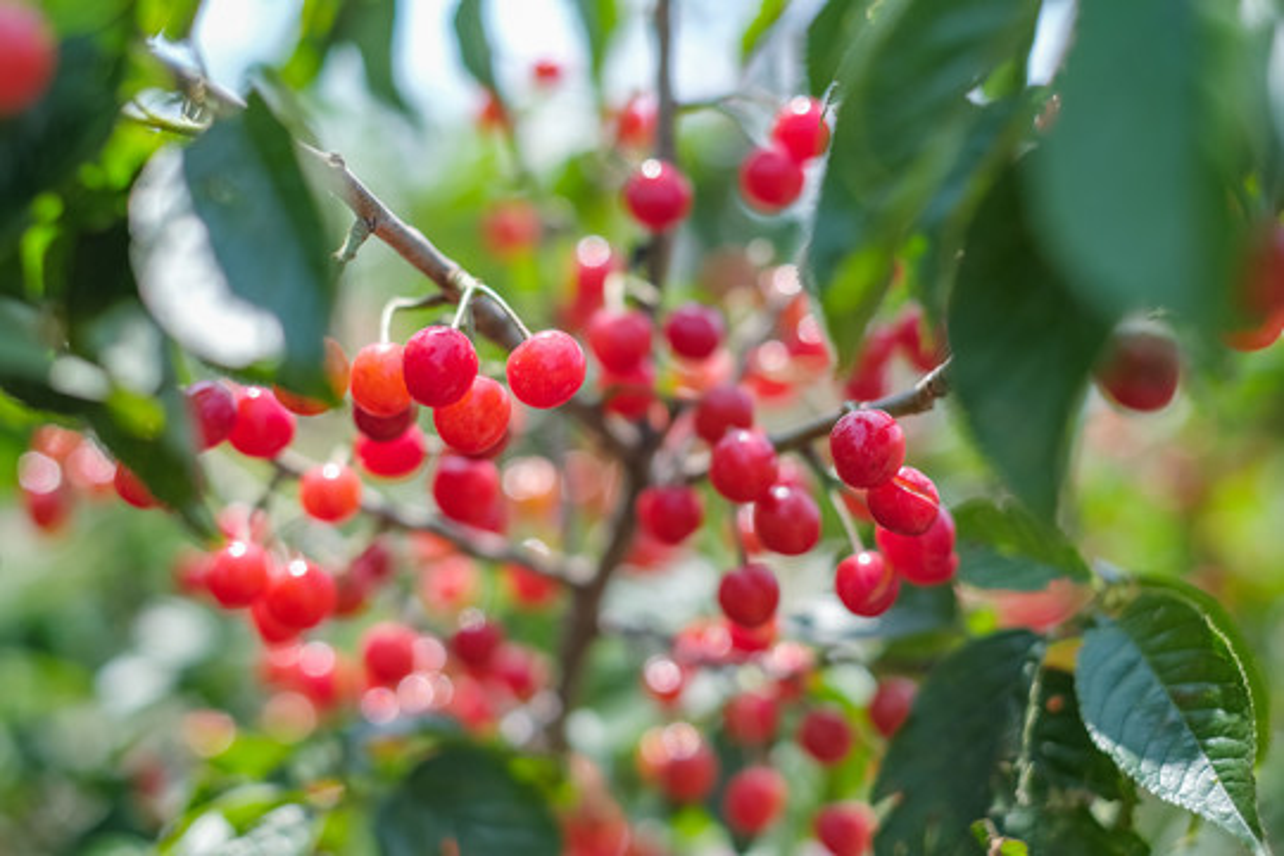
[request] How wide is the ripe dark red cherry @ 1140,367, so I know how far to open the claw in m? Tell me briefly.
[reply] Best guess: 0.013 m.
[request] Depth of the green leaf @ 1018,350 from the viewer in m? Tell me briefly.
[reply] Approximately 0.233 m.
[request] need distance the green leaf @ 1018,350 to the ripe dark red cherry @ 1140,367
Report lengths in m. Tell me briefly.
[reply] Around 0.057 m.
